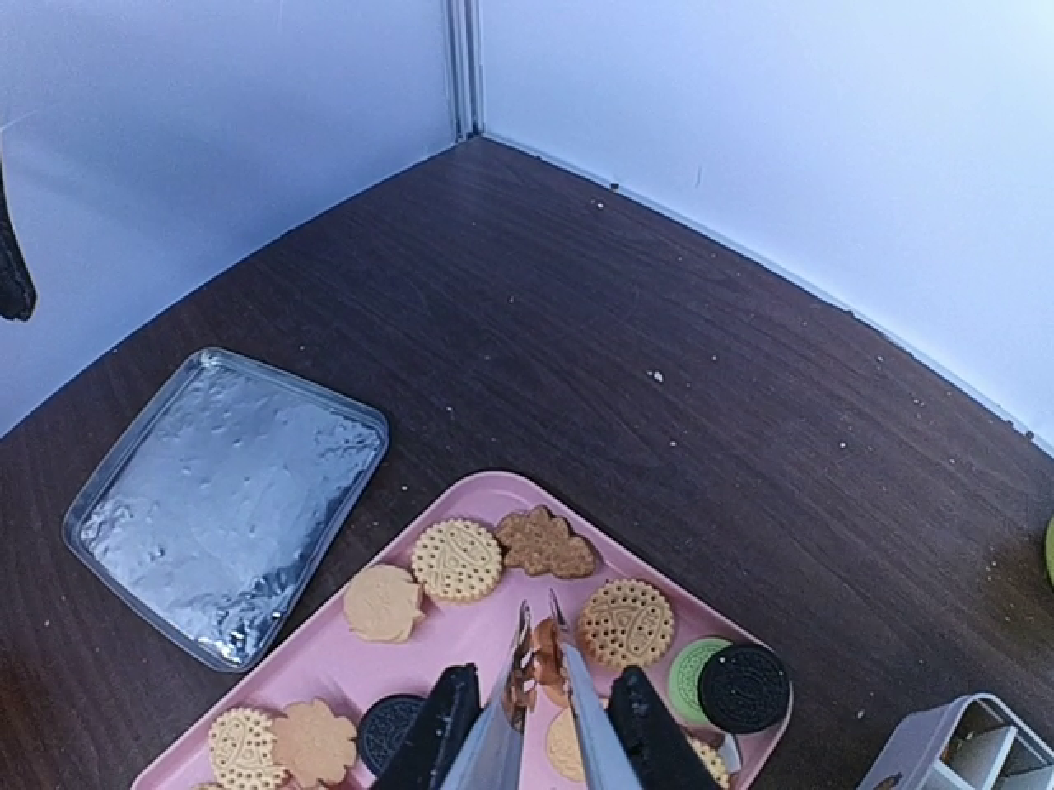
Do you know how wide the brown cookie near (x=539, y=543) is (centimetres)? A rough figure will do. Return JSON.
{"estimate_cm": 5}
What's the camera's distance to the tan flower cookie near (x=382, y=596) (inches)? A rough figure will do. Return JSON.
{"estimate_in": 10}
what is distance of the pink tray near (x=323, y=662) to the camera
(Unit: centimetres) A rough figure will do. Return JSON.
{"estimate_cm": 25}
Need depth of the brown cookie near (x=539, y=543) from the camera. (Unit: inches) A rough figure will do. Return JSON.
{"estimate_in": 11}
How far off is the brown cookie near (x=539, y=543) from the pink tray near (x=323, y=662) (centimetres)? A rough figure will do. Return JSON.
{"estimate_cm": 13}
